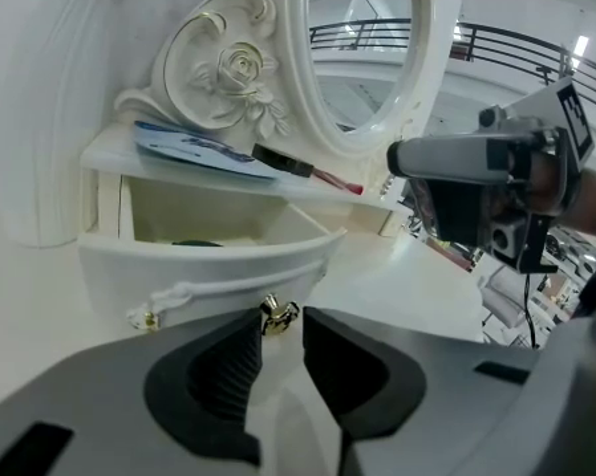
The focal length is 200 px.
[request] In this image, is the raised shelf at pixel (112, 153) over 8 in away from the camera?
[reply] Nope.
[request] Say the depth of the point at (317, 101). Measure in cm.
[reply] Around 27.6 cm.
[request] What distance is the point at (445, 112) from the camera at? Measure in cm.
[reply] Around 269.6 cm.
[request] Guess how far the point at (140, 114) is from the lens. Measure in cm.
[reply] Around 14.8 cm.
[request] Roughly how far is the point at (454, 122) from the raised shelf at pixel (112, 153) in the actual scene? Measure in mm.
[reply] Around 4610 mm.
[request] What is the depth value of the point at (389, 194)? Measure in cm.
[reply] Around 55.8 cm.
